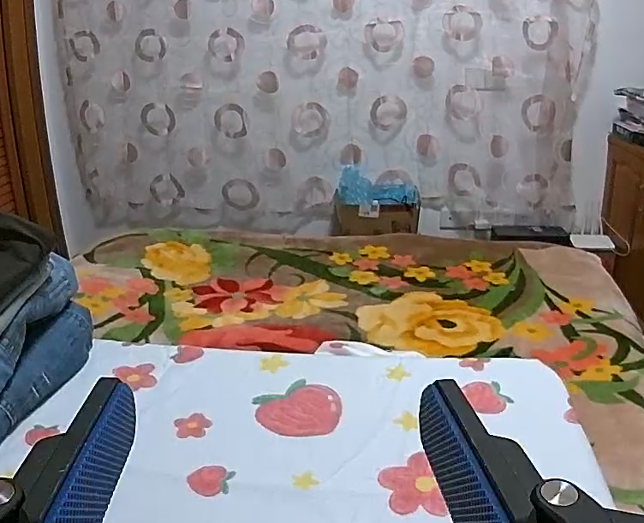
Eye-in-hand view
How far from the camera would you say pixel x=413, y=390 is? Reply in plain English.

Estimated at 49 cm.

How far from the camera would you say pixel x=387, y=243 is? Reply in plain English.

Estimated at 152 cm.

How far from the camera would you say pixel x=135, y=76 is? Reply in plain English.

Estimated at 205 cm.

How far from the camera would you say pixel x=145, y=122 is? Reply in plain English.

Estimated at 212 cm.

How far from the camera would you say pixel x=461, y=66 is? Reply in plain English.

Estimated at 193 cm.

How far from the camera would you say pixel x=342, y=276 is? Reply in plain English.

Estimated at 134 cm.

